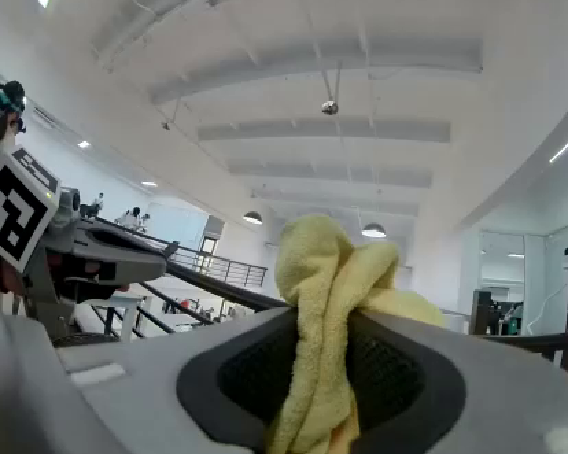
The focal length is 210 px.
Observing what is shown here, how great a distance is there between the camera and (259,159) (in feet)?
16.378

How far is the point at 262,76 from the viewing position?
2447 millimetres

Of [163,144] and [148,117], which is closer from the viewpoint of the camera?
[148,117]

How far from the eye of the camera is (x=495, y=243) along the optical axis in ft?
7.707

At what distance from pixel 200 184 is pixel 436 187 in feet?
18.285

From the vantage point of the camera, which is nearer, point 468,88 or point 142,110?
point 468,88

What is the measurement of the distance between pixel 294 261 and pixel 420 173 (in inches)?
184.18

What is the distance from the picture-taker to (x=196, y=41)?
221.7 cm

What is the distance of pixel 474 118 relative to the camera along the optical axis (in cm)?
159.3

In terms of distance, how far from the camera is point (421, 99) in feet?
7.096

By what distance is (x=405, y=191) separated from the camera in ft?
13.843

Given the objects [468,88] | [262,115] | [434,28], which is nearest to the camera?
[434,28]

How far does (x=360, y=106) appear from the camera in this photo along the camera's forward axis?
2711mm

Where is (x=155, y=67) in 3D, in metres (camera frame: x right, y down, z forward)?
(-2.297, -2.567, 2.766)

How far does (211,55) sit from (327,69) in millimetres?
1718

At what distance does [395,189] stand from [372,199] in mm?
798

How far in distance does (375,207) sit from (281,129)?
10.690 feet

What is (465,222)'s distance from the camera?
2048mm

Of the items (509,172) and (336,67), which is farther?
(336,67)

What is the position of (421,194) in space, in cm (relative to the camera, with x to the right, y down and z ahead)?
(315.0, -72.8, 407.6)

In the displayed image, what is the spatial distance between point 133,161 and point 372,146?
16.564 ft

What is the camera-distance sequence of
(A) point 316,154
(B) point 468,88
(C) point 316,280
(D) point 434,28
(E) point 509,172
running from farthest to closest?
(A) point 316,154, (B) point 468,88, (D) point 434,28, (E) point 509,172, (C) point 316,280

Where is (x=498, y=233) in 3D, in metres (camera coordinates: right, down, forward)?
(3.458, 0.203, 2.317)
